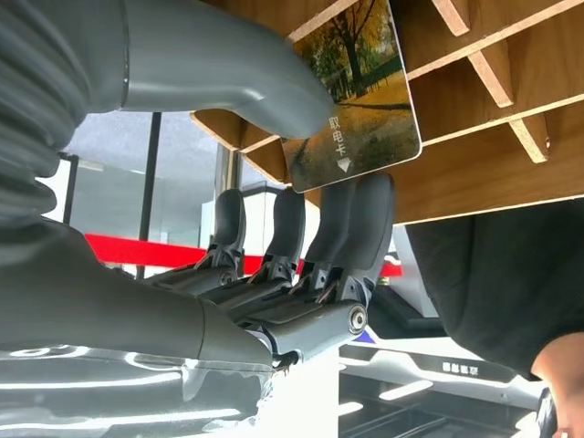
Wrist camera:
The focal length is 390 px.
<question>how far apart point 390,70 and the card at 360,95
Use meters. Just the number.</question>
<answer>0.012</answer>
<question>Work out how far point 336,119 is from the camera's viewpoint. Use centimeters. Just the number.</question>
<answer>12.4</answer>
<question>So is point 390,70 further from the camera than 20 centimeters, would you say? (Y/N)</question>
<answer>N</answer>
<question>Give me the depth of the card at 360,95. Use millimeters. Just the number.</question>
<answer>115</answer>
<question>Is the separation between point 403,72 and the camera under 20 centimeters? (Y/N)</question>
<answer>Y</answer>
